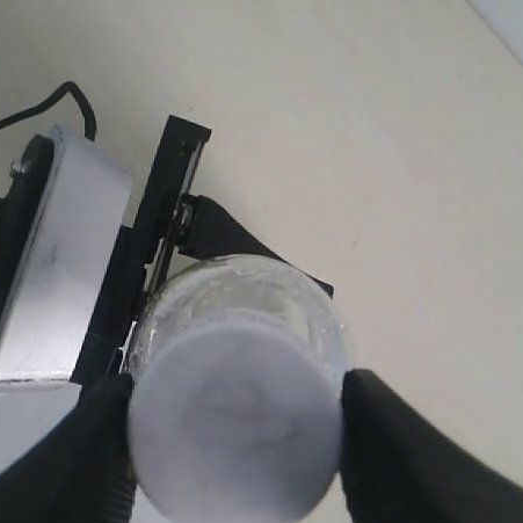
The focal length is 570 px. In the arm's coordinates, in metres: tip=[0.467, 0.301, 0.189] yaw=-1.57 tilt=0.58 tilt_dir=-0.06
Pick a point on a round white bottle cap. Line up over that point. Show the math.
Round white bottle cap: at (233, 445)
Going straight down, the gripper lands at: (239, 414)
Gap right in the picture: about -0.002 m
Gap up in the picture: about -0.005 m
Picture right, in the arm's axes = (cos(yaw), sin(yaw)) = (cos(-1.57), sin(-1.57)) = (0.001, -1.000)
Picture up, in the arm's axes = (-sin(yaw), cos(yaw)) = (1.000, 0.001)
Move = gap right * picture right + gap up * picture up = -0.002 * (0.001, -1.000) + (-0.005) * (1.000, 0.001) = (-0.005, 0.002) m
Goal = tip + move = (0.467, 0.301) + (-0.005, 0.002) = (0.462, 0.303) m
Length of the move = sqrt((-0.005)^2 + 0.002^2) = 0.005 m
Lined up before the move (within 0.02 m)? 0.005 < 0.02, so yes
